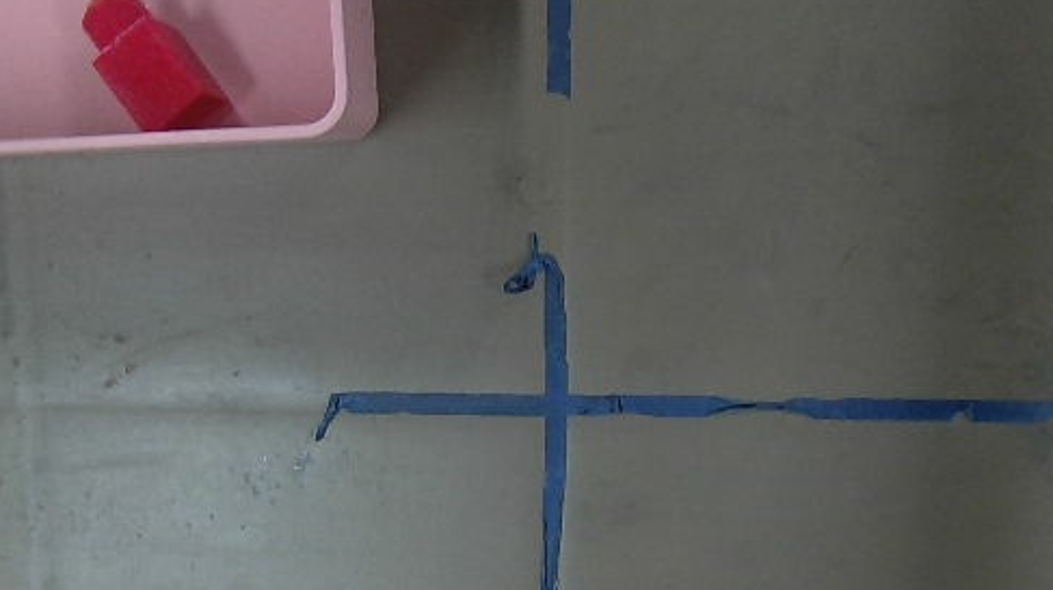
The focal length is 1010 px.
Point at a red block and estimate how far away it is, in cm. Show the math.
Pixel: (148, 68)
Edge pixels: (116, 92), (184, 40)
Span in the image = √((184 - 116)² + (92 - 40)²) = 86 px
Physical span ≈ 3.6 cm
Depth = focal length × physical span / span in the image = 1010 × 3.6 / 86 = 42.3 cm
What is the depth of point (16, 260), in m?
0.46
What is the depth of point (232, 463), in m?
0.47
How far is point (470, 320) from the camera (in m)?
0.45
